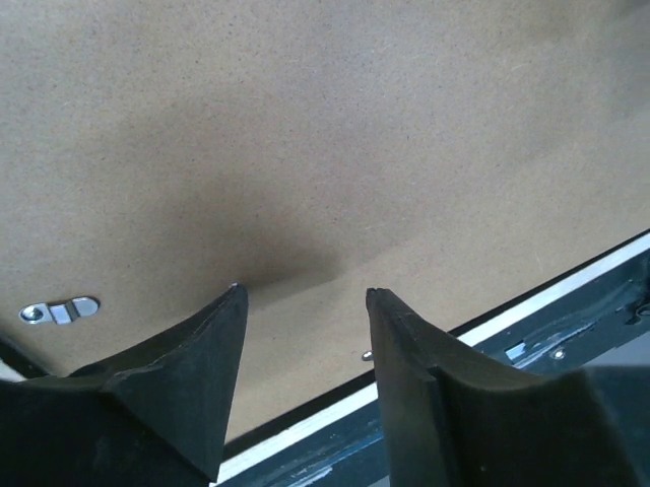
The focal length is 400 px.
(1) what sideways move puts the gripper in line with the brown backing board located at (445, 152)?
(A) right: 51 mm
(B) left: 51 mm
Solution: A
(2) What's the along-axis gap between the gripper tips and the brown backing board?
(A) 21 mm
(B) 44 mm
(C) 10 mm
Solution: B
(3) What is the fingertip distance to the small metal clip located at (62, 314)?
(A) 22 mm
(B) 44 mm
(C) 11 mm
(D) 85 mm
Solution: D
